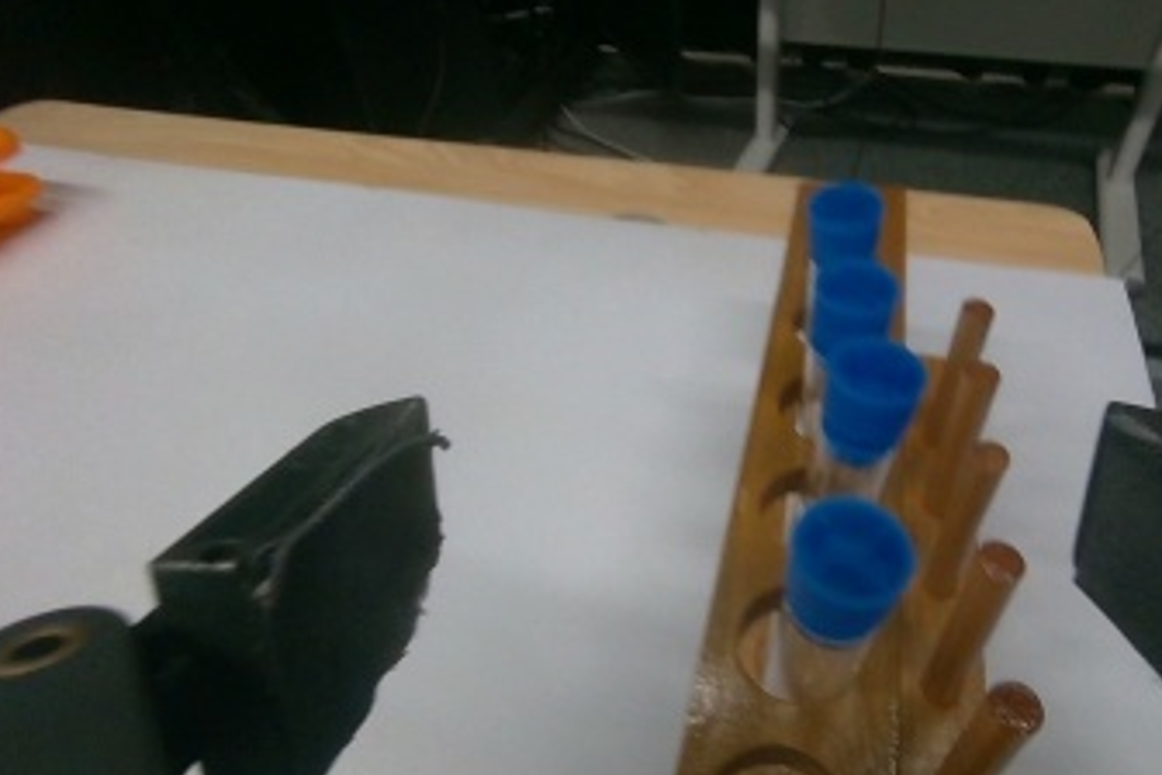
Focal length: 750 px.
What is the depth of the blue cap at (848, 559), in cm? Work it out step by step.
Physical size ≈ 2.0 cm
Opposite edges: (806, 630), (879, 508)
Size in the image = √((879 - 806)² + (630 - 508)²) = 142 px
Depth = focal length · physical size / size in the image = 750 · 2.0 / 142 = 10.6 cm
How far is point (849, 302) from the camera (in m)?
0.145
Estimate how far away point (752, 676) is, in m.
0.131
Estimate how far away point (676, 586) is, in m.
0.240
